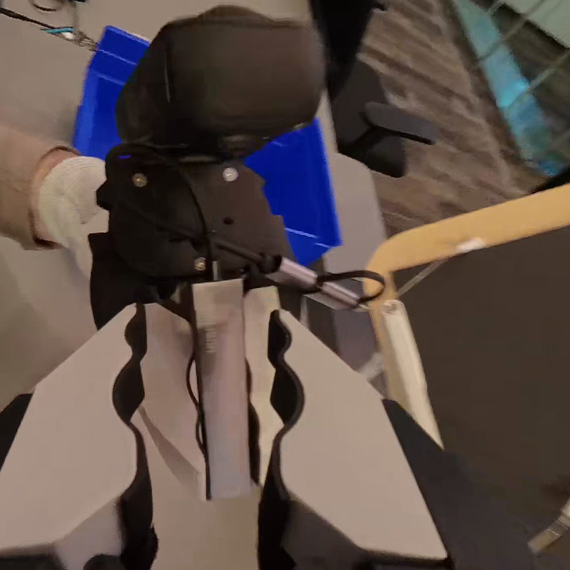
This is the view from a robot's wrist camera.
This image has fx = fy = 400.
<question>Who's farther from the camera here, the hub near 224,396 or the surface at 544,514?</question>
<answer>the surface at 544,514</answer>
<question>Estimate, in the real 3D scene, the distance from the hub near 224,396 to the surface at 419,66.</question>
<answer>about 3.798 meters</answer>
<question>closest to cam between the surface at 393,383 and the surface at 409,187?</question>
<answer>the surface at 393,383</answer>
